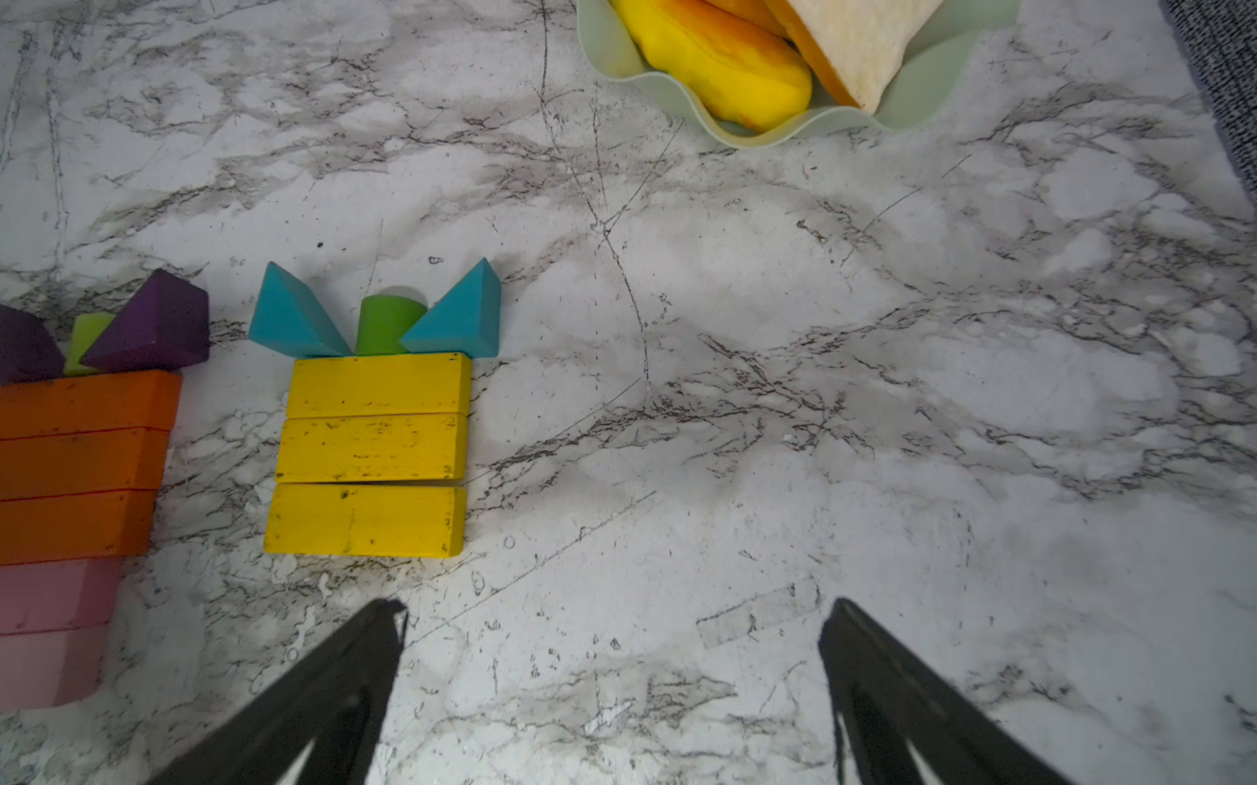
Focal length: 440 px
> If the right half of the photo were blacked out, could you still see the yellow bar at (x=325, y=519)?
yes
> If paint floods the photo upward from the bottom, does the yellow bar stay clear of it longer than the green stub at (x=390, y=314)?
no
